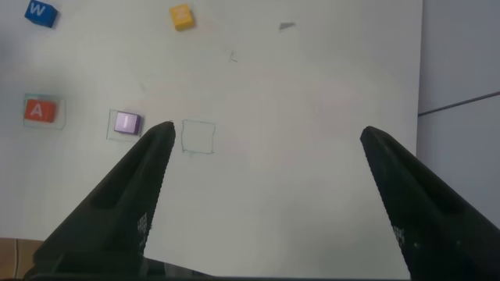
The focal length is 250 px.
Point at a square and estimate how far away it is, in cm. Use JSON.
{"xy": [198, 131], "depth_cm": 39.1}
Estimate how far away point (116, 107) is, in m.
0.382
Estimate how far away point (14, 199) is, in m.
0.359
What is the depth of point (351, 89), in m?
0.419
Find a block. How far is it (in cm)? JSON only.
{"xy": [181, 15], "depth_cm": 38.6}
